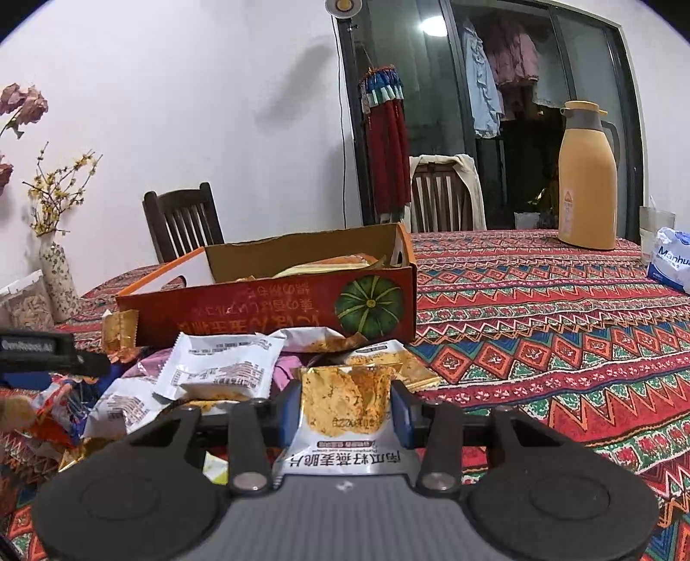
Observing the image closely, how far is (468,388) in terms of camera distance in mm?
211

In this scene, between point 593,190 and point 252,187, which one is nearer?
point 593,190

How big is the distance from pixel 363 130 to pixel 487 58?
6.079 ft

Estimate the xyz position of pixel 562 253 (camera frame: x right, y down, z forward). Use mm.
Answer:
(398, -105, 485)

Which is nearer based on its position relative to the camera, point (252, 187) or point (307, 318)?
point (307, 318)

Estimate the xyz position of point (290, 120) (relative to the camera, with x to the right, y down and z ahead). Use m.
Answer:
(-0.352, -1.197, 1.735)

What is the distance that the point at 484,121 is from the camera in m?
1.999

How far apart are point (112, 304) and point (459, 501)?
2.261 ft

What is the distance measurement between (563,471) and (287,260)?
47.6cm

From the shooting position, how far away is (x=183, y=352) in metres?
0.203

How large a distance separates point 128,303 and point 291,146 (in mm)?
1825

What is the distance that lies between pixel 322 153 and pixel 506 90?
2078 millimetres

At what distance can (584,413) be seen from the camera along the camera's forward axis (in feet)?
0.525

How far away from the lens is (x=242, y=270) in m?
0.507

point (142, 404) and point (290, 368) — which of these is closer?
point (142, 404)

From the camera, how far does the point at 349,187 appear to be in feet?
6.212

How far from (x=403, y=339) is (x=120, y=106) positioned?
3.599ft

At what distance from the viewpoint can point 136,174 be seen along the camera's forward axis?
32.12 inches

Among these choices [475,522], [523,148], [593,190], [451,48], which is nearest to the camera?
[475,522]

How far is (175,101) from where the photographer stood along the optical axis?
952 mm

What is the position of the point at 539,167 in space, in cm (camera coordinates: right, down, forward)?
(228.3, -169.9, 300.3)

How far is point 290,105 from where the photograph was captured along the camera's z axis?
1.695 meters

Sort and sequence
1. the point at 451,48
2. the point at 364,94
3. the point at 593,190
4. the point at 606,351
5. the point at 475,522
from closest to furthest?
the point at 475,522 → the point at 606,351 → the point at 593,190 → the point at 364,94 → the point at 451,48
